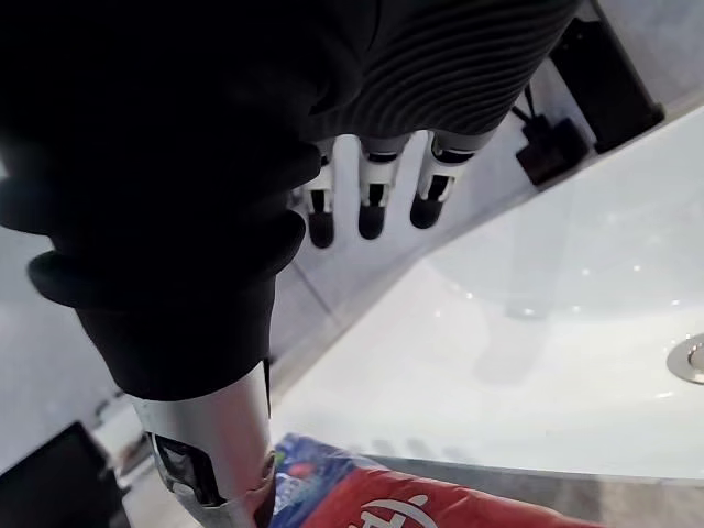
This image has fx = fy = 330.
Relative to the camera, the surface at 499,245 sits at a depth of 0.352 m.
The camera's distance to the surface at 298,298 is greater than its distance to the surface at 365,319 by 0.484 m.
Measured from the camera, the surface at 663,472 is 0.145 m away.
In terms of distance to the camera, between the surface at 548,171 and the surface at 248,300 the larger belongs to the surface at 548,171.
